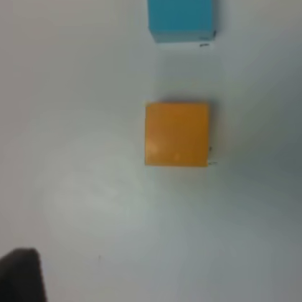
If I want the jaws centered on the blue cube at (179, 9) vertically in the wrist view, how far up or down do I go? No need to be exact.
In the wrist view, the vertical jog that puts the tool tip in line with the blue cube at (179, 9) is 5 cm up.

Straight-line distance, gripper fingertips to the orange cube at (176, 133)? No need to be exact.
Straight-line range from the fingertips to the orange cube at (176, 133): 17 cm.

